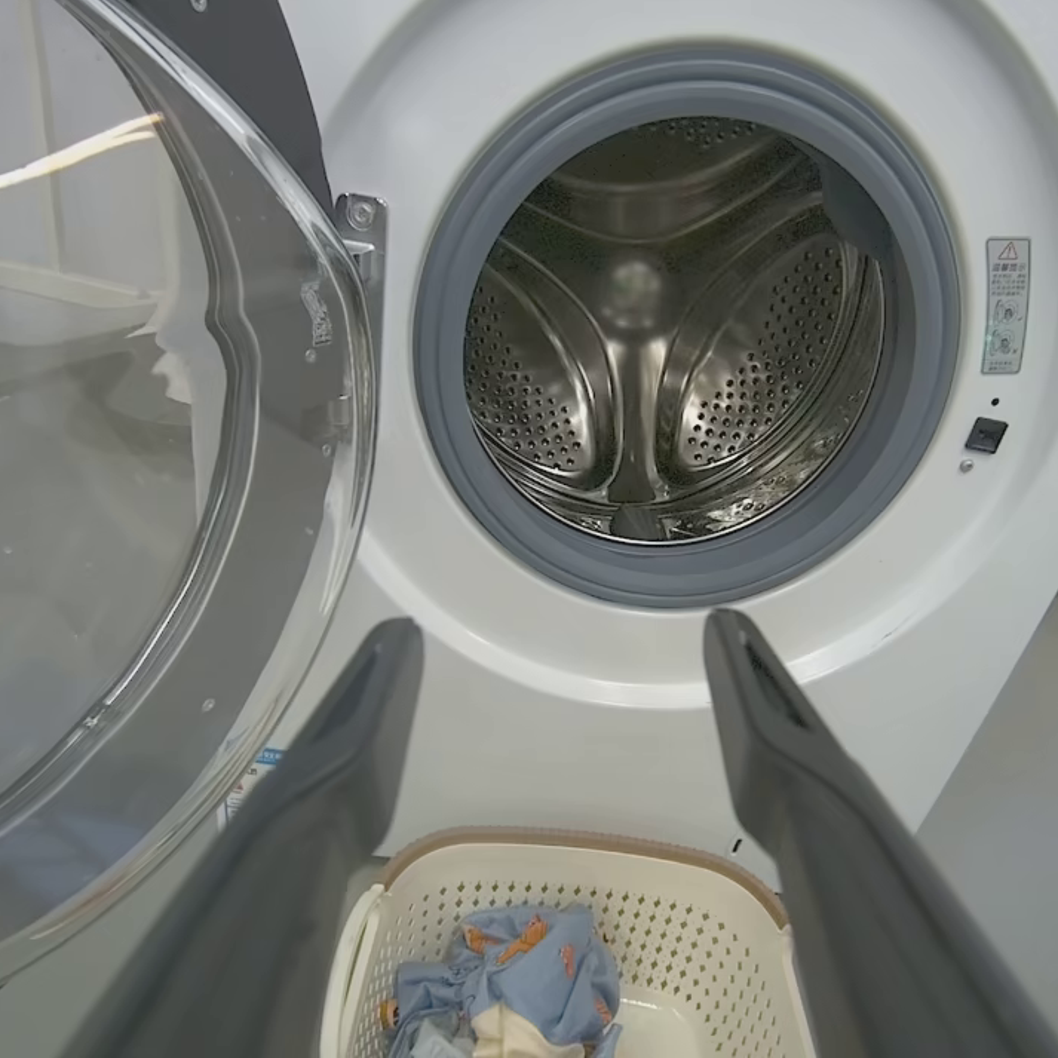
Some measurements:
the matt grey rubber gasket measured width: 31 centimeters.
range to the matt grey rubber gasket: 37 centimeters.
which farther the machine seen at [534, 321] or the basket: The machine.
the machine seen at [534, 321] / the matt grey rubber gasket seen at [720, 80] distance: 37 centimeters.
